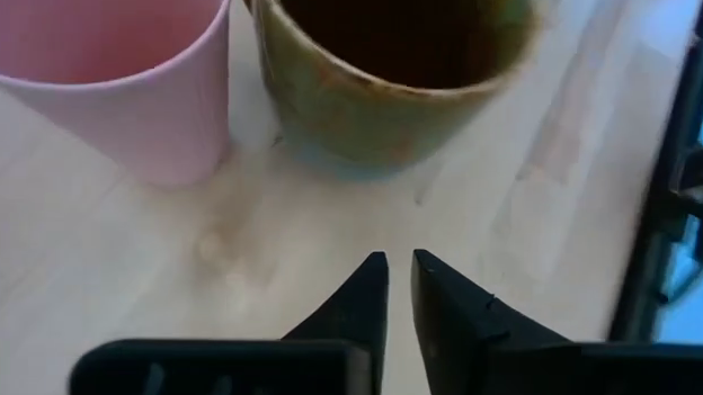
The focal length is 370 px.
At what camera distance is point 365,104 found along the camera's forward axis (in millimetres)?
111

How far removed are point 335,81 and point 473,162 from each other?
0.159 meters

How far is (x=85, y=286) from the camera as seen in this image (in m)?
0.172

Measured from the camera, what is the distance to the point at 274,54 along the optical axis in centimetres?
12.0

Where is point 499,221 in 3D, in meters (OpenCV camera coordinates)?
(0.095, 0.015, 0.231)

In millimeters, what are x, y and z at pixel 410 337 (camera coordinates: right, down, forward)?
(13, 30, 79)

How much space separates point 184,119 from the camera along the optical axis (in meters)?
0.129

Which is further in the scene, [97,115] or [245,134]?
[245,134]

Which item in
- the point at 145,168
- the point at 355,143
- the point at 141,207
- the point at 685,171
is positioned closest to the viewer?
the point at 355,143

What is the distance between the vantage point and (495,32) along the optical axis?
0.140 m

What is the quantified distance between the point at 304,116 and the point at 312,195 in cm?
8.2

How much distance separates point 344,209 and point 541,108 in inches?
6.78

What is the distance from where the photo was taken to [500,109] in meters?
0.260

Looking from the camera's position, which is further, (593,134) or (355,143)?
(593,134)

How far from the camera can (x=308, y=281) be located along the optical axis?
194mm

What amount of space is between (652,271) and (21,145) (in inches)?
15.03

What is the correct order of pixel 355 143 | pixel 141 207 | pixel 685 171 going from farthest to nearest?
1. pixel 685 171
2. pixel 141 207
3. pixel 355 143

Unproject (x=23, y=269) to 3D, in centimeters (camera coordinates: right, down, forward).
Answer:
(-15.2, 3.3, 16.9)

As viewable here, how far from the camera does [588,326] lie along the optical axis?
0.732ft

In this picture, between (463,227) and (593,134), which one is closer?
(463,227)

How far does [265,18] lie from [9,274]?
168 millimetres

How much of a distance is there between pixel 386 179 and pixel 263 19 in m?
0.127

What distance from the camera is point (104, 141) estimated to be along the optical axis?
12.0 centimetres
